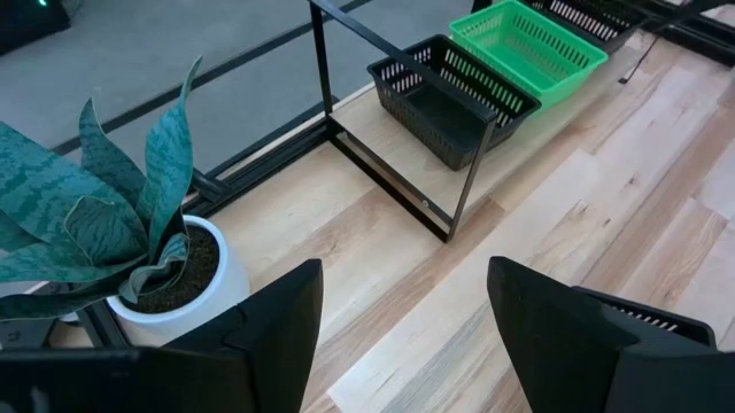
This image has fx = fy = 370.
side shift to align with the potted plant near x=98, y=233 - left 17.1 centimetres
side shift to align with the black basket near x=450, y=131 - right 6.9 centimetres
side shift to align with the white pot near x=167, y=325 - left 17.0 centimetres
the black basket near x=450, y=131 up/down from approach axis (gripper frame) - up 0.3 centimetres
axial distance tip to the potted plant near x=98, y=233 - 10.2 centimetres
